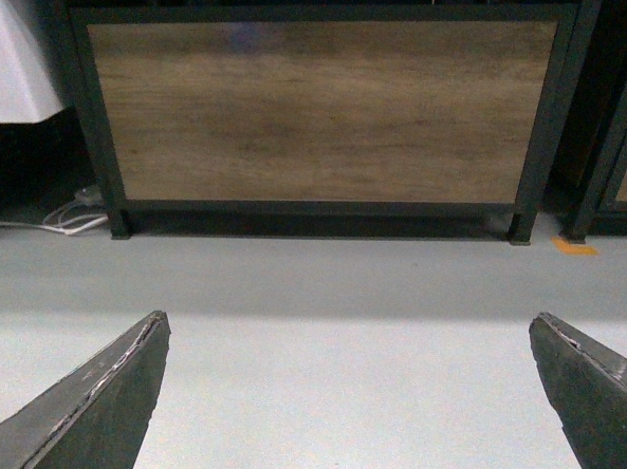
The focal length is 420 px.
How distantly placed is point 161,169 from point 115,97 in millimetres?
182

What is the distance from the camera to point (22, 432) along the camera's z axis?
0.207ft

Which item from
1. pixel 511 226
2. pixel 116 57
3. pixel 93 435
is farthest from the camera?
pixel 511 226

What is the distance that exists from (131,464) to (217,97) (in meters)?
0.896

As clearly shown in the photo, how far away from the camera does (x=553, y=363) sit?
0.300ft

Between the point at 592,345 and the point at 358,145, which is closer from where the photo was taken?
the point at 592,345

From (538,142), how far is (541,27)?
0.784ft

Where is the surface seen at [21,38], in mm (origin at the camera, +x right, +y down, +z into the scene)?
(-600, -404, 855)

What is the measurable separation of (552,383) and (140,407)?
8.8 centimetres

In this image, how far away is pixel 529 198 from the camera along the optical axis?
3.332ft

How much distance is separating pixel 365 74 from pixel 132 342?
2.830 ft

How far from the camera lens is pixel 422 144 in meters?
0.936

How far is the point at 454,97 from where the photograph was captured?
2.890 feet

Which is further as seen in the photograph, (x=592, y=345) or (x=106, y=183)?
(x=106, y=183)

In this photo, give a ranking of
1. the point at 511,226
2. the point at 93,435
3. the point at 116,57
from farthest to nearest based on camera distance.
the point at 511,226 > the point at 116,57 > the point at 93,435

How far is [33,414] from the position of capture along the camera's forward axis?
6.7 cm

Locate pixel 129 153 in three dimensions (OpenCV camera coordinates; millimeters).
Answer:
(-430, -189, 978)

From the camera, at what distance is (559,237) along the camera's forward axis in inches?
44.74

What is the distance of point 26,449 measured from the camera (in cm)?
6.0

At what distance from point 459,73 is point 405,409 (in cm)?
65.4

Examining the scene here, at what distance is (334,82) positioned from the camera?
0.871 m

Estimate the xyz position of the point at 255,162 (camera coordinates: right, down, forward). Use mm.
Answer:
(-134, -167, 971)

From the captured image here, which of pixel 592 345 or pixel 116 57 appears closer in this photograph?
pixel 592 345
